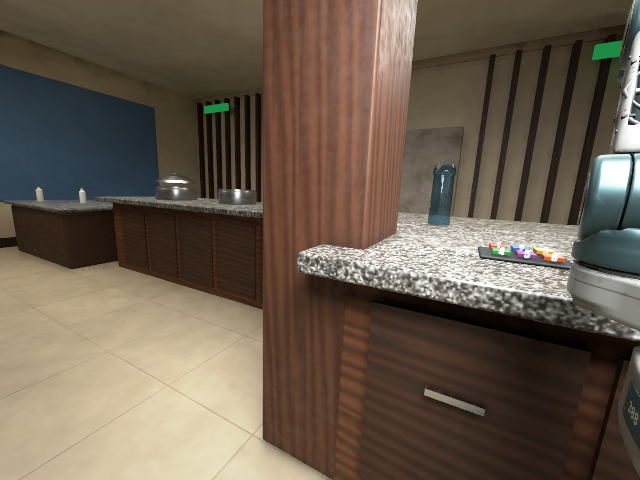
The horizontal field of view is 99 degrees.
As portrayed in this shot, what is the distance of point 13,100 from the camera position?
412.3cm

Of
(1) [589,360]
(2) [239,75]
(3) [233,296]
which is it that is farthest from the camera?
(2) [239,75]

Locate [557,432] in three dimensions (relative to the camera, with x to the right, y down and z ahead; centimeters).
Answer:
(54.6, 44.3, 62.5)

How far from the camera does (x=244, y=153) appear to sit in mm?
6318

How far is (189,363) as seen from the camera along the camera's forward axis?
1.663 metres

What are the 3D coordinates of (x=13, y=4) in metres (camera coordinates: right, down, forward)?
(-3.792, -2.914, 3.361)

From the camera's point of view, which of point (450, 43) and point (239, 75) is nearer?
point (450, 43)

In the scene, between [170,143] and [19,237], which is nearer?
[19,237]

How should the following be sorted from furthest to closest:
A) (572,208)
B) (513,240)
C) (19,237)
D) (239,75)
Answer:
(239,75) → (19,237) → (572,208) → (513,240)

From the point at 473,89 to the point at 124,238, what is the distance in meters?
5.258

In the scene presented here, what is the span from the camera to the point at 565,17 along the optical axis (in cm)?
319.4

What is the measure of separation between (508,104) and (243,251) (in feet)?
13.592

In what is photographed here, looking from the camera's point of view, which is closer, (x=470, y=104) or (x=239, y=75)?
(x=470, y=104)

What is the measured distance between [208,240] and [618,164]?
2699mm

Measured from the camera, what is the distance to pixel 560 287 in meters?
0.553

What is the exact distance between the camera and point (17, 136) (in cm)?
420.3

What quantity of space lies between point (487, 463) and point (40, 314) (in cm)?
307.1

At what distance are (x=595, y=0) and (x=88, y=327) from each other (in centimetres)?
573.7

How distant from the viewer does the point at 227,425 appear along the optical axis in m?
1.243

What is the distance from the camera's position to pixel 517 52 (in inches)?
145.72

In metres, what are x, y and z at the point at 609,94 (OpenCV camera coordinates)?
(3.652, -1.835, 3.427)

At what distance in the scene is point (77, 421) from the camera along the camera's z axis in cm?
123.3

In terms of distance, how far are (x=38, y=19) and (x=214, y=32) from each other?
231.9 cm
